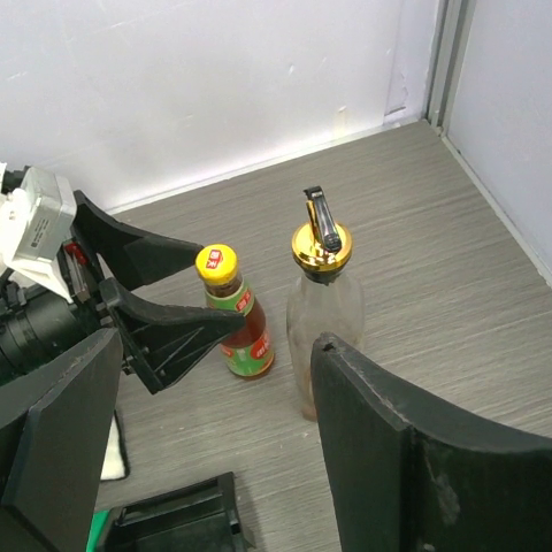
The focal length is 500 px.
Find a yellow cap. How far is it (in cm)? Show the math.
Position in the image: (215, 263)
Endpoints: (196, 264), (237, 264)
Span in pixels = 237 - 196 = 41 px
True span ≈ 3.2 cm
Distance from the camera = focal length × true span / span in pixels = 500 × 3.2 / 41 = 39.0 cm
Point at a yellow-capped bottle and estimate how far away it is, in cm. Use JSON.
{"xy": [246, 347], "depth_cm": 46.4}
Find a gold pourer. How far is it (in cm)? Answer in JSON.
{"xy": [320, 238], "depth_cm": 27.0}
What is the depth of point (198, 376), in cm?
54.6
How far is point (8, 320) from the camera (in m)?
0.325
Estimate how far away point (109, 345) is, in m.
0.138
